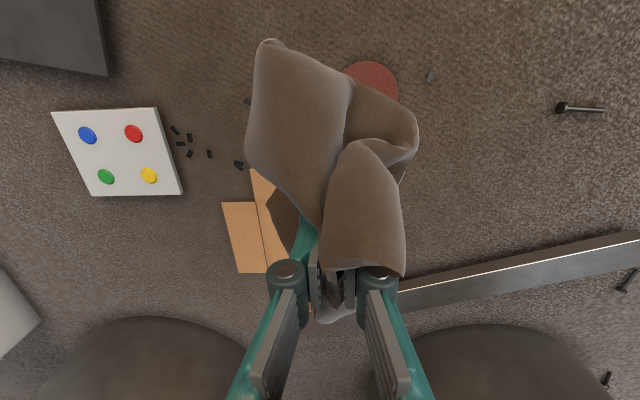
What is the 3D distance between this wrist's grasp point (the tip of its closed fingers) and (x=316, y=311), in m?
0.05

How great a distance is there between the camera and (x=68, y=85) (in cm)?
39.5

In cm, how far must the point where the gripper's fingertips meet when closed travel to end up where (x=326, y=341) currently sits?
58.9

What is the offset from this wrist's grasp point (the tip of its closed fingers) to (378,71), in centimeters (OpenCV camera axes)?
(7.0, -19.0, 22.1)

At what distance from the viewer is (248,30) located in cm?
35.0

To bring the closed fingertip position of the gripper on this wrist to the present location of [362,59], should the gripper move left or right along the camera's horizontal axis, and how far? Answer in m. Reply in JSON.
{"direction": "right", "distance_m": 0.049}

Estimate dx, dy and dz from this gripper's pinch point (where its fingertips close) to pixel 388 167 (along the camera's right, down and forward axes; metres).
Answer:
(0.030, -0.039, 0.010)

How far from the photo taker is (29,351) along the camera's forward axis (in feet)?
2.37

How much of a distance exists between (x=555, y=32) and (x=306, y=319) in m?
0.45

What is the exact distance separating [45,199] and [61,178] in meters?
0.07

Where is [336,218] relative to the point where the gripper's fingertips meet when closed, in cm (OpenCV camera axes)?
(-0.1, -1.5, -3.6)

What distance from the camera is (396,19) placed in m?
0.34

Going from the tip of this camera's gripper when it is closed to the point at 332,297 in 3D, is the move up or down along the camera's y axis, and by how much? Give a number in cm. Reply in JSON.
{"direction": "down", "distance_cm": 2.0}

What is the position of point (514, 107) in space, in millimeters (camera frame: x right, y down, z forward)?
(268, -128, 375)

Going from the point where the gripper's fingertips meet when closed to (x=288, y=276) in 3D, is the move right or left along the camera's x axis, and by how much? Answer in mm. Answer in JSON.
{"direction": "left", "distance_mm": 18}

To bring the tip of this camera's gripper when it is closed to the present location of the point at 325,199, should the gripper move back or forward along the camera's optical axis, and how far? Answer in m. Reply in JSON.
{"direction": "back", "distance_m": 0.022}

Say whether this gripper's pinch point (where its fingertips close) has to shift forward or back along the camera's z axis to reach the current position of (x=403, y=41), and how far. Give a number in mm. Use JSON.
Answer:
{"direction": "forward", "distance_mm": 212}

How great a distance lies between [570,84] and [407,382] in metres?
0.47

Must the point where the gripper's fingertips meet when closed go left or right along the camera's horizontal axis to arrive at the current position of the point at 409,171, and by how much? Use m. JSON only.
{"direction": "right", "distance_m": 0.134}

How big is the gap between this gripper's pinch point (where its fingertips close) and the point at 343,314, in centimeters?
3.9
